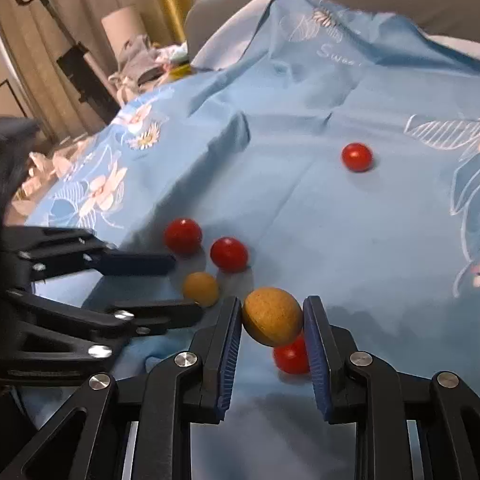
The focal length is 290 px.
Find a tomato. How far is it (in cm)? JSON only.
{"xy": [227, 251], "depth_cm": 20.7}
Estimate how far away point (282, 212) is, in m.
0.247
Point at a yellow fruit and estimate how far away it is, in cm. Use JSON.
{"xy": [272, 315], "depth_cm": 11.0}
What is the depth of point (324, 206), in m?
0.241
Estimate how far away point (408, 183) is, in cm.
23.7
